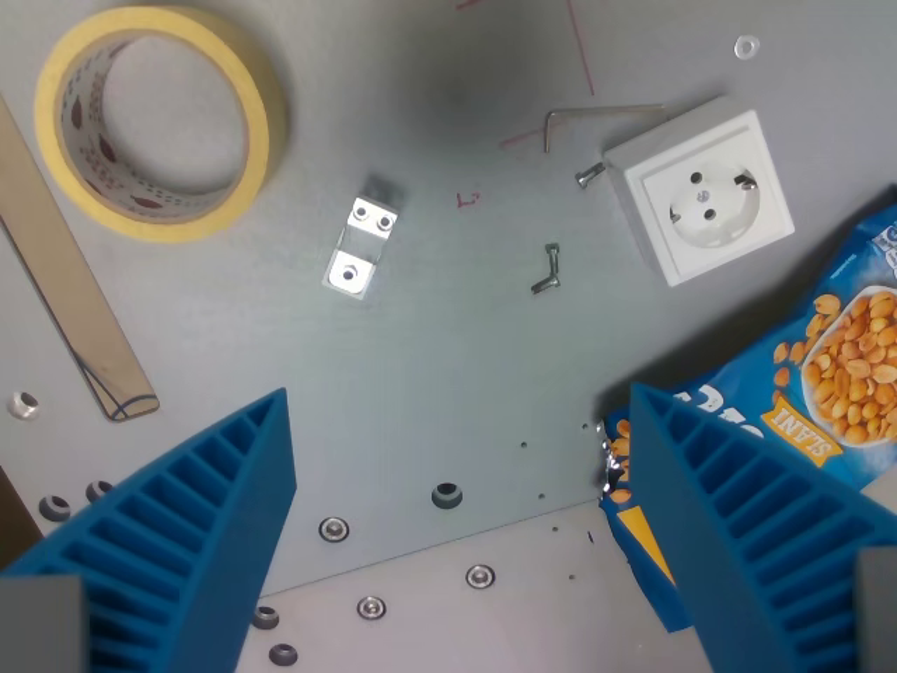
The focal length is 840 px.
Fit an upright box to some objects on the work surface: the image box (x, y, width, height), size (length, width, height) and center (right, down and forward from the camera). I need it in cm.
1. yellow masking tape roll: [35, 7, 252, 236]; [9.9, 9.4, 5.4]; [-12.4, -9.6, 38.6] cm
2. white power socket: [604, 97, 189, 189]; [6.4, 6.4, 5.0]; [11.4, -6.9, 39.8] cm
3. metal bracket: [322, 196, 76, 104]; [5.0, 2.2, 3.3]; [-4.3, -4.6, 41.6] cm

